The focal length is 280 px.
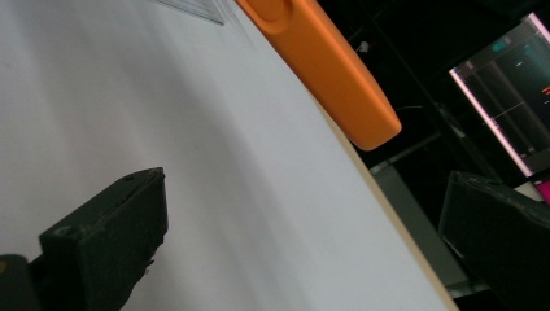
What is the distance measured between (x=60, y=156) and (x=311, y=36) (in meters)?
0.138

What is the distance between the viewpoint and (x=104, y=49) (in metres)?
0.190

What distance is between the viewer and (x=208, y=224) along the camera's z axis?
0.176 meters

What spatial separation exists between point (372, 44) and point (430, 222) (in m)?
0.981

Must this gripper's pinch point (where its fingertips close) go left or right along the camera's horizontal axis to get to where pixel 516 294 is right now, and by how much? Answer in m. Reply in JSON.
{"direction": "right", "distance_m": 0.049}

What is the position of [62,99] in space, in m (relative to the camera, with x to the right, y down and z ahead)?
(-0.116, -0.031, 0.153)

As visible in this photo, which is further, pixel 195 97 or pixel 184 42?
pixel 184 42

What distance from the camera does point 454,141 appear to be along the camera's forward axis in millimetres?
881

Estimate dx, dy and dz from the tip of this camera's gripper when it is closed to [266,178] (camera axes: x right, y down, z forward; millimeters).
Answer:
(-16, 13, 128)

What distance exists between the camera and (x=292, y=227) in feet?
0.754

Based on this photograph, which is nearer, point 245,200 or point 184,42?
point 245,200

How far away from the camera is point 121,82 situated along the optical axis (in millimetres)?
186

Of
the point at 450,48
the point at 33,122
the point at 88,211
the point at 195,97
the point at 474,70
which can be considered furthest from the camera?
the point at 450,48

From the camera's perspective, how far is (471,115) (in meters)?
1.027

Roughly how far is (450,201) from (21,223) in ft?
0.521

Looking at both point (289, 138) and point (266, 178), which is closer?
point (266, 178)

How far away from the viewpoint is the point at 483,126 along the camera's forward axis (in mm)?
1011

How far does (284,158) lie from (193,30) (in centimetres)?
15.9

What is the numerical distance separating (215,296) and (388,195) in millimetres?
1623

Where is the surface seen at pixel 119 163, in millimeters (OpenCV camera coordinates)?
(-86, 5, 156)

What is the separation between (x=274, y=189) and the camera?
24.0cm

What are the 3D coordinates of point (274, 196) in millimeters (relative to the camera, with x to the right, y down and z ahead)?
(0, 34, 235)

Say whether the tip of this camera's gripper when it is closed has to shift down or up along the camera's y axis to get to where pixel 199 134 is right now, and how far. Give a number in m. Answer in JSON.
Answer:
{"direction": "up", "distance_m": 0.023}

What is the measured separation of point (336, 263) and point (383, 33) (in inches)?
38.27

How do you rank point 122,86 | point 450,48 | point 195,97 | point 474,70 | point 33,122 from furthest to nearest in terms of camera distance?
point 450,48 > point 474,70 > point 195,97 > point 122,86 > point 33,122

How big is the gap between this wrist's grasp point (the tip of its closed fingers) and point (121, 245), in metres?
0.069

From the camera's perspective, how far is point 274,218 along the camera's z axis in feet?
0.726
